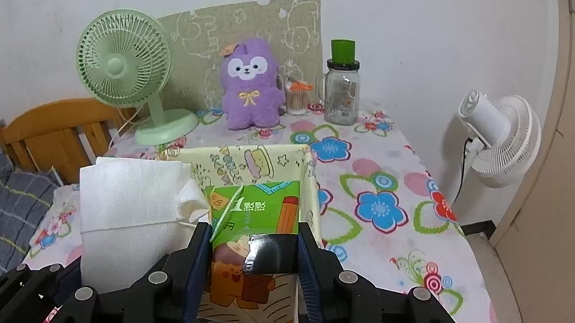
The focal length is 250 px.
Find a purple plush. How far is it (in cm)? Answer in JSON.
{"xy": [250, 83], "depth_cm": 52.8}
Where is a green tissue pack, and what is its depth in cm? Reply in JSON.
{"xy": [254, 242], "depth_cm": 10.5}
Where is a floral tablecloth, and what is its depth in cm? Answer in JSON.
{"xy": [381, 205], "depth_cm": 32.7}
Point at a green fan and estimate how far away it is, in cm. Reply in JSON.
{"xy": [124, 71], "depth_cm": 41.5}
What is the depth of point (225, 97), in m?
0.556
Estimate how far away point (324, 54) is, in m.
0.579
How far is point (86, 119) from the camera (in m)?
0.707
